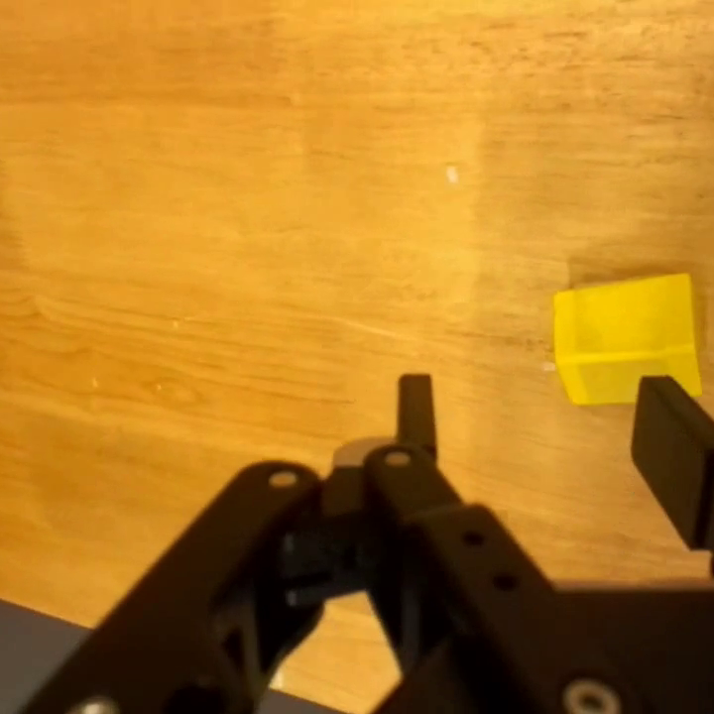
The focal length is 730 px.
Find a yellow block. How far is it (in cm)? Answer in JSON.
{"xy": [627, 322], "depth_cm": 22.5}
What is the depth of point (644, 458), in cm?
16.5
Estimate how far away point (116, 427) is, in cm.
35.9
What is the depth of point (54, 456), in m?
0.385
